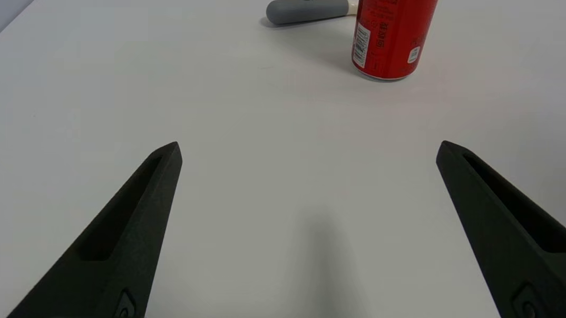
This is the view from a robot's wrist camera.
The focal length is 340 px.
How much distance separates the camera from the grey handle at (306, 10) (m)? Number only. 0.34
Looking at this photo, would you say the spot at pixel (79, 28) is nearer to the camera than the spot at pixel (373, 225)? No
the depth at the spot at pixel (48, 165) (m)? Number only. 0.23
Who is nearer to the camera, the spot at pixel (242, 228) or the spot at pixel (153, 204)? spot at pixel (153, 204)
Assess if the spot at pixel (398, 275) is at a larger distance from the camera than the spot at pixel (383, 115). No
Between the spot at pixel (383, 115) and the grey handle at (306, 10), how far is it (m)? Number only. 0.15
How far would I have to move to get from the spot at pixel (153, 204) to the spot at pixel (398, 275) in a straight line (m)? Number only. 0.13
